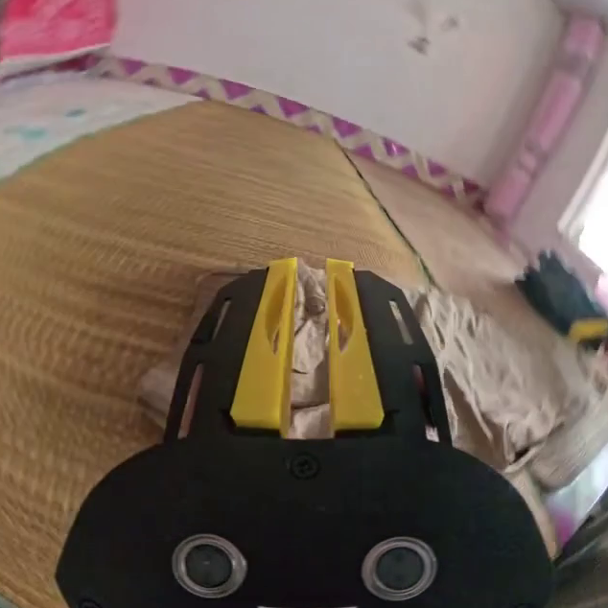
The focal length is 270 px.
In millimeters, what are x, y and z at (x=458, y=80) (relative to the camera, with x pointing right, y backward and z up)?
(1468, -1701, 2030)

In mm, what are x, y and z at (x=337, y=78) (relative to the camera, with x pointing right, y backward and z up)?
(275, -1768, 1890)

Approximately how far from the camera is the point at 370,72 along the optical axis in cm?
172.5

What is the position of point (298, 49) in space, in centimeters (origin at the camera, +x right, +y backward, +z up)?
(-6.1, -157.3, 204.3)

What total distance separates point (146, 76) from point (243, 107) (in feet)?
3.194

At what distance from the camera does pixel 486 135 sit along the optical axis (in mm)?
2091

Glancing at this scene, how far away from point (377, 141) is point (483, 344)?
7.489 feet

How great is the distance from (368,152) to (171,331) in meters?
2.540

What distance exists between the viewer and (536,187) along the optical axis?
2001 mm

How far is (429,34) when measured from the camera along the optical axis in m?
1.410

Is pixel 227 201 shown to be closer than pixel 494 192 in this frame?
Yes

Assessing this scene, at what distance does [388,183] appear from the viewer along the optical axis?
5.515ft

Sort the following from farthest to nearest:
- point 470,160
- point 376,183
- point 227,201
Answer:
point 470,160, point 376,183, point 227,201

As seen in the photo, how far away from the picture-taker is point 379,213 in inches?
42.90

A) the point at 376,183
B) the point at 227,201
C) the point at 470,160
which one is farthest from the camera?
the point at 470,160

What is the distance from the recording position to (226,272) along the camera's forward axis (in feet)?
1.636

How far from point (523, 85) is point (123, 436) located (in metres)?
3.670

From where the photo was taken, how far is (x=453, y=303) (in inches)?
27.00

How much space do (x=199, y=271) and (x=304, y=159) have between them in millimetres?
1101

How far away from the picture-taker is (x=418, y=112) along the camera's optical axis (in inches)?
78.19

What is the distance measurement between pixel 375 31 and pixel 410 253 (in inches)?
83.67

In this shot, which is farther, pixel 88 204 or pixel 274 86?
pixel 274 86

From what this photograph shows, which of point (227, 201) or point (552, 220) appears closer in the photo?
point (227, 201)
